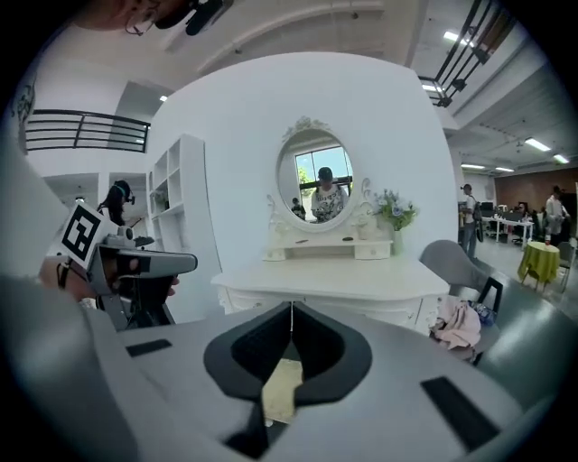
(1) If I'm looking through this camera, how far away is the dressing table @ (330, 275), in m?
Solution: 0.541 m
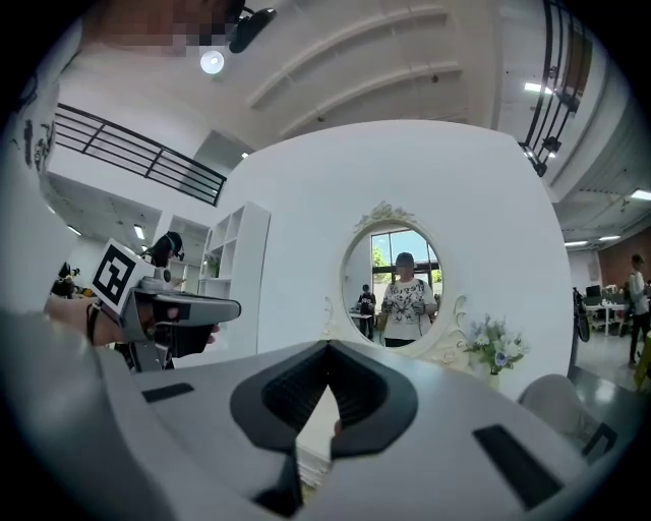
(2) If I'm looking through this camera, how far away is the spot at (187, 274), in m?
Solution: 3.436 m
